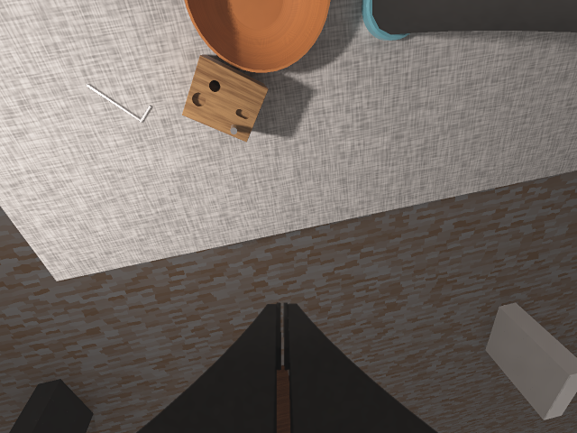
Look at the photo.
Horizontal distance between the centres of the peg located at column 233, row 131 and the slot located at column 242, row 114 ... 2.1 centimetres
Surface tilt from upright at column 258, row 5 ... 90 deg
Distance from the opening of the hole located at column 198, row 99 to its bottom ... 0.7 centimetres
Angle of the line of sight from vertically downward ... 31 deg
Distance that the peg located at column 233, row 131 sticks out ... 1.9 centimetres
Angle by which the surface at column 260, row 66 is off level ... 65 deg
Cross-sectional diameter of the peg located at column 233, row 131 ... 0.9 centimetres
